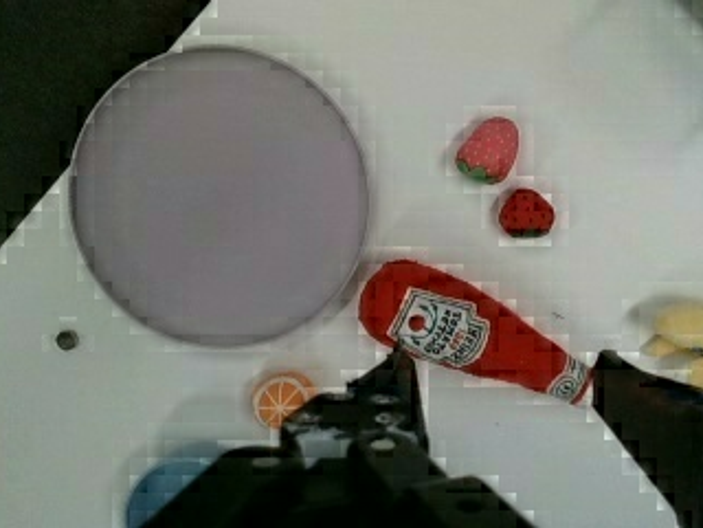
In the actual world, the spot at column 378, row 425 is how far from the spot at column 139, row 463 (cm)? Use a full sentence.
The spot at column 139, row 463 lies at a distance from the spot at column 378, row 425 of about 49.7 cm.
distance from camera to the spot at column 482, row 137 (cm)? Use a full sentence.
The spot at column 482, row 137 has a depth from the camera of 55.2 cm.
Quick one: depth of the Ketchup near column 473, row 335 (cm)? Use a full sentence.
The Ketchup near column 473, row 335 lies at roughly 52.5 cm from the camera.
